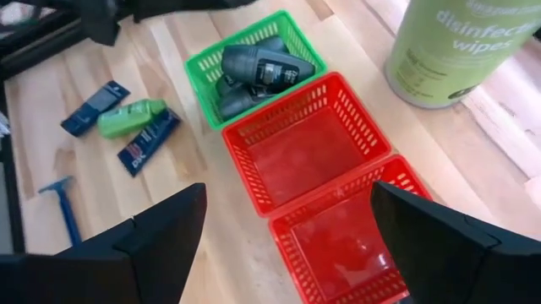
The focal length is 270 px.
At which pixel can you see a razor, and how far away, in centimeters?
(62, 201), 37.9 centimeters

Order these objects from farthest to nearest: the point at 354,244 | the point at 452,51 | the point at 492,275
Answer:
the point at 354,244, the point at 452,51, the point at 492,275

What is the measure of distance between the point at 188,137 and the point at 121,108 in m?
0.106

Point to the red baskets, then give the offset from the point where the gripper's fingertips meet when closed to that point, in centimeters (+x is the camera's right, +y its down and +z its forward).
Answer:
(306, 160), offset (3.7, -0.6, 23.7)

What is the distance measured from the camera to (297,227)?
322mm

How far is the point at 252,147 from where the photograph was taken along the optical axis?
1.190 feet

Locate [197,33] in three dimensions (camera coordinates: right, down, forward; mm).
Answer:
(-115, -190, 444)

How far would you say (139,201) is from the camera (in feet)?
1.208

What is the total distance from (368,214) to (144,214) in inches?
11.21

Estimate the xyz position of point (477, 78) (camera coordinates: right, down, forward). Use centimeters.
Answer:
(21.1, -7.4, 27.6)

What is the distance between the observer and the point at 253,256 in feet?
1.059

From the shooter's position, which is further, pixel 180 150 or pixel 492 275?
pixel 180 150

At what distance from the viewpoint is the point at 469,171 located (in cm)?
31.2

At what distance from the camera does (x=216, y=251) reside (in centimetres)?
33.1

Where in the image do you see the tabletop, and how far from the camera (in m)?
[211,245], 0.334 m

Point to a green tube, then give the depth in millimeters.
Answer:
(128, 117), 384 millimeters

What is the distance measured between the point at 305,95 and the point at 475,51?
163mm

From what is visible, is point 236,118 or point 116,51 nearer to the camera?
point 236,118

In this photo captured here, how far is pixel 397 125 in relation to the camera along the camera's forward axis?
1.123ft

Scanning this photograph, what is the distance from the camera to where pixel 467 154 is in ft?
1.041

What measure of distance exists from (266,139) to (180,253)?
28.4 cm
